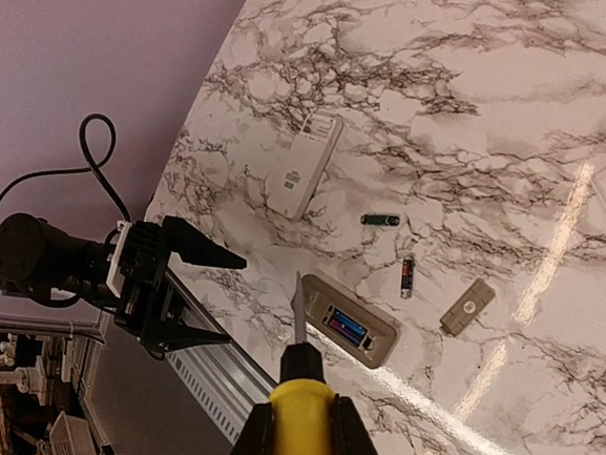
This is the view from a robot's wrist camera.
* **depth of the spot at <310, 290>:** 40 cm.
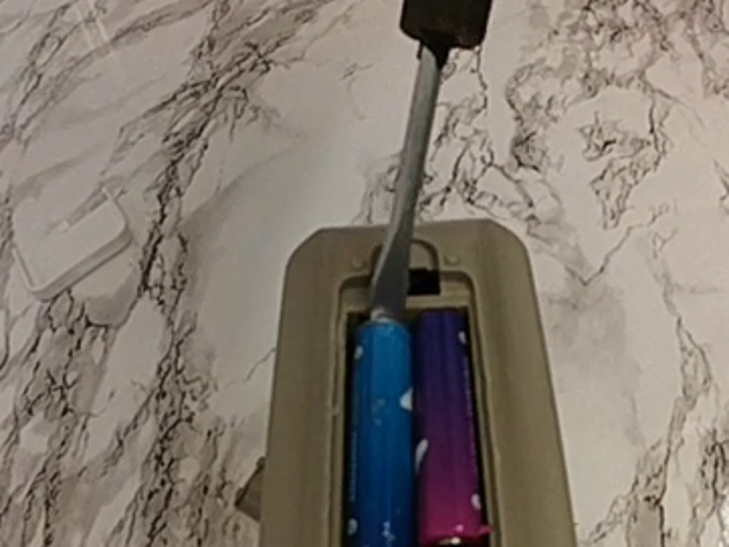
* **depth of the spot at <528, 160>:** 30 cm.
